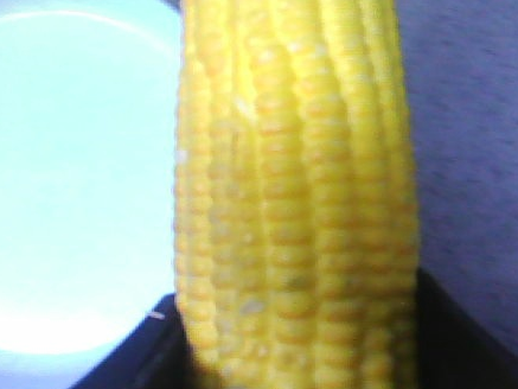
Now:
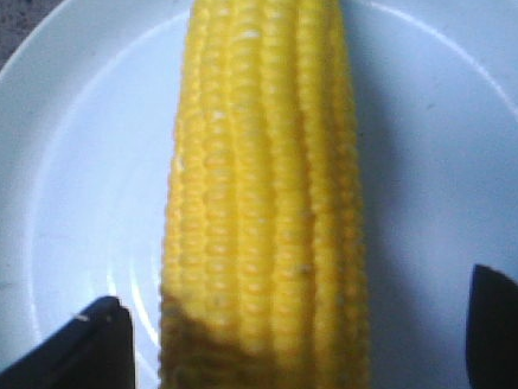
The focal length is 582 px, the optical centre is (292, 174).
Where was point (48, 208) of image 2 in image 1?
out of view
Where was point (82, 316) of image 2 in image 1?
on the gripper
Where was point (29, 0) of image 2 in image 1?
out of view
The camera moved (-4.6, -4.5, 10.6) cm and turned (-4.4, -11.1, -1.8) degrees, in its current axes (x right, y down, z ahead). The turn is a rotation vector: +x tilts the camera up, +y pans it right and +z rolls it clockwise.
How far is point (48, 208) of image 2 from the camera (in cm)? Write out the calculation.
In image 1: out of view, so can't triangulate
Depth by eye ≈ 17.9 cm
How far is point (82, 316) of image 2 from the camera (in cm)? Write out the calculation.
In image 1: it moves with the camera, so can't triangulate
Depth by eye ≈ 10.4 cm
